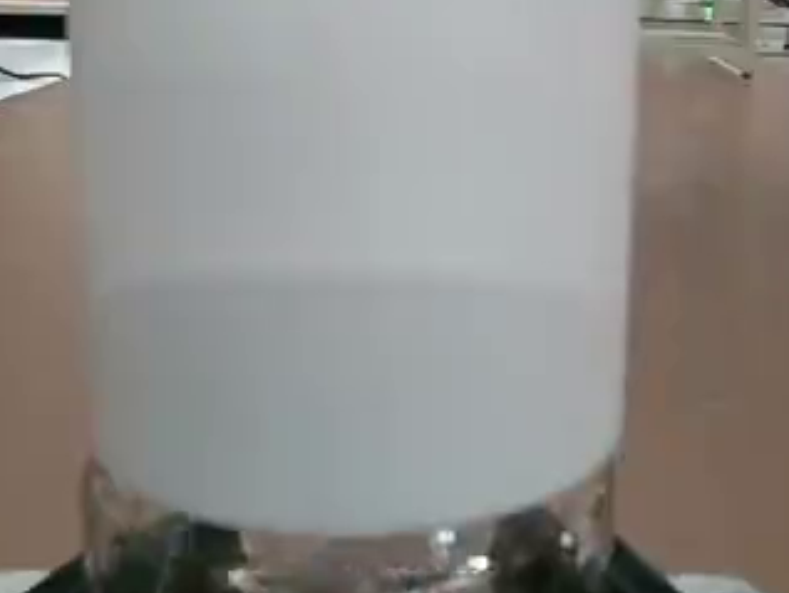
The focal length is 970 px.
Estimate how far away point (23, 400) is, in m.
0.280
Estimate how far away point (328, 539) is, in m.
0.091
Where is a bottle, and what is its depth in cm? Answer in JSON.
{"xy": [358, 142], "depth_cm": 8.1}
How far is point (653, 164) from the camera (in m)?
0.609
